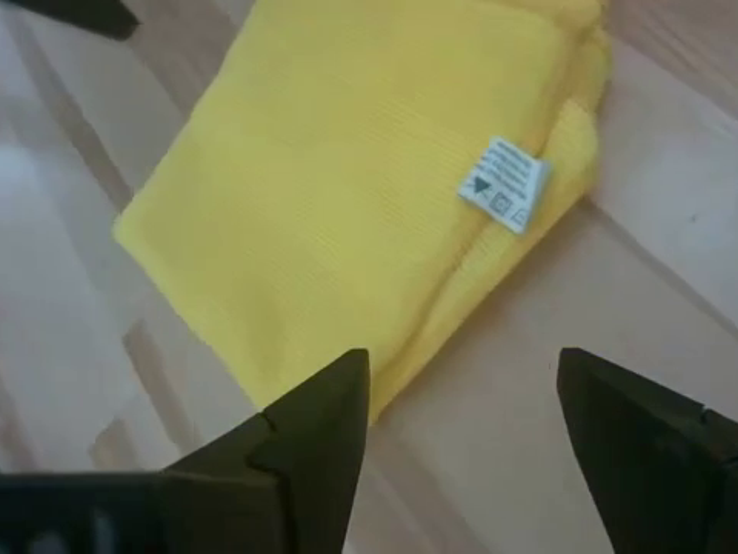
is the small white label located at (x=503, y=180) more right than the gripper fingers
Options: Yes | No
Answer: Yes
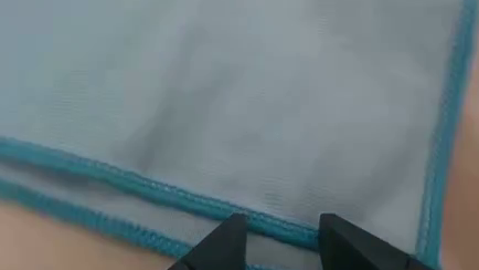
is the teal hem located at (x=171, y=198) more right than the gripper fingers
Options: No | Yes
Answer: No
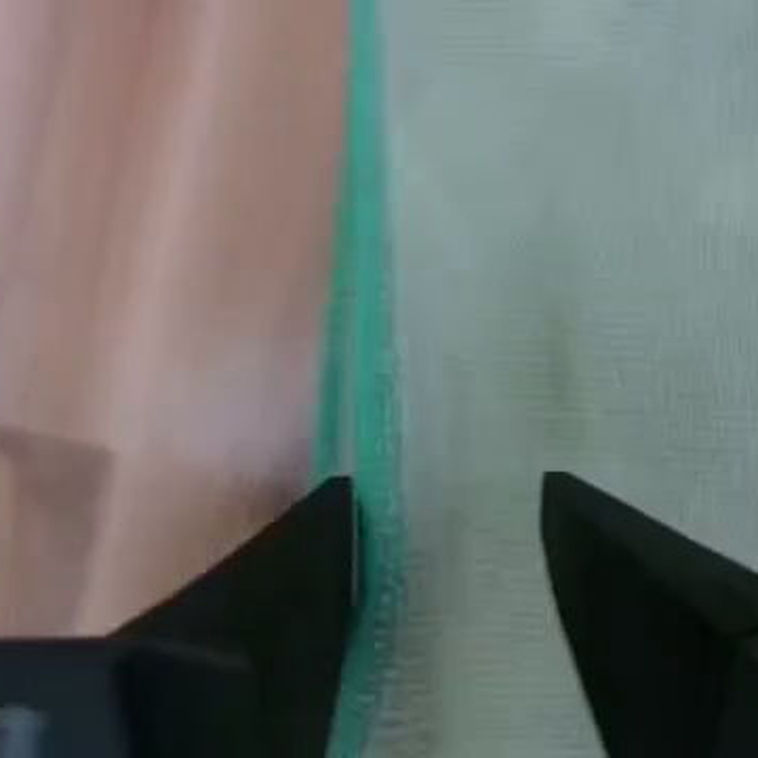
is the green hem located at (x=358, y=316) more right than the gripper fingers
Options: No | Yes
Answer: No
